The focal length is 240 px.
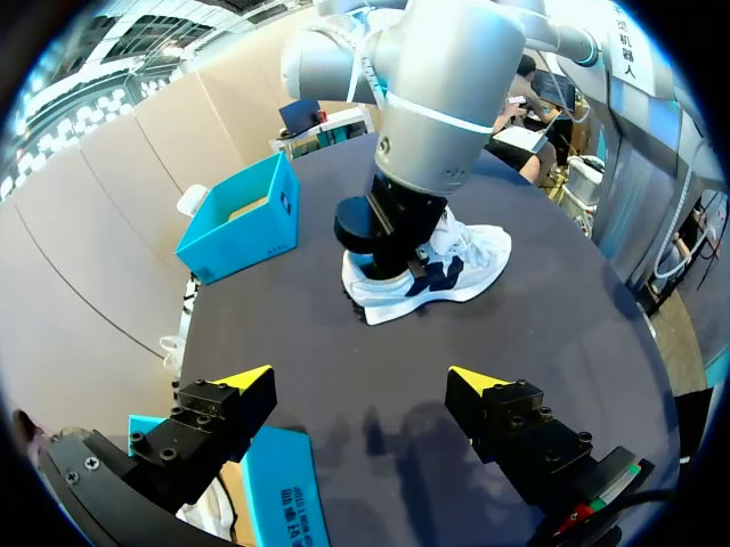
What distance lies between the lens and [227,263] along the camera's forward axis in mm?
544

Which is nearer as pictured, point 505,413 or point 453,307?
point 505,413

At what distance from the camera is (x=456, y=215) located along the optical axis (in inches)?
19.13

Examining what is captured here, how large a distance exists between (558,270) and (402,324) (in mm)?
313

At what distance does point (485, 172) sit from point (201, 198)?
198.0cm

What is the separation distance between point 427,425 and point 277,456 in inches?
7.49

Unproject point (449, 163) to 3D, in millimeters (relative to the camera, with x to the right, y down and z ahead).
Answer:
(72, -95, 173)

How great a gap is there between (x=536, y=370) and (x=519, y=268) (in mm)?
187

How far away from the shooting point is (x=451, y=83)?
0.385ft

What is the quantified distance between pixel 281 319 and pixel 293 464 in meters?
0.27

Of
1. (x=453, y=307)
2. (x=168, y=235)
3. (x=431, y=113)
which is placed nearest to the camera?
(x=431, y=113)

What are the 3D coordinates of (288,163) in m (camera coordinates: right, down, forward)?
(-0.244, -0.381, 0.702)

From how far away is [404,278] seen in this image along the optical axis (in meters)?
0.32

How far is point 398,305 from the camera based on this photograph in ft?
1.19

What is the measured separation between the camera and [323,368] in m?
0.36

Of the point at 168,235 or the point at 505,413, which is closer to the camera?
the point at 505,413

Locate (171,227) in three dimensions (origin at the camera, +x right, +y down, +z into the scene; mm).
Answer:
(-1836, -501, 1749)

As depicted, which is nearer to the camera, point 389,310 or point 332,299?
point 389,310

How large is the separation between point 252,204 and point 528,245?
86.1cm

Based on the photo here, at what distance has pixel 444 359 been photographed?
1.040 feet

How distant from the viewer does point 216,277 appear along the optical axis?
0.57m

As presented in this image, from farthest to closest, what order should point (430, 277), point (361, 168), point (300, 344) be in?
point (361, 168) → point (300, 344) → point (430, 277)

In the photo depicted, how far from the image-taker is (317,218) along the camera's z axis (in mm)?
614
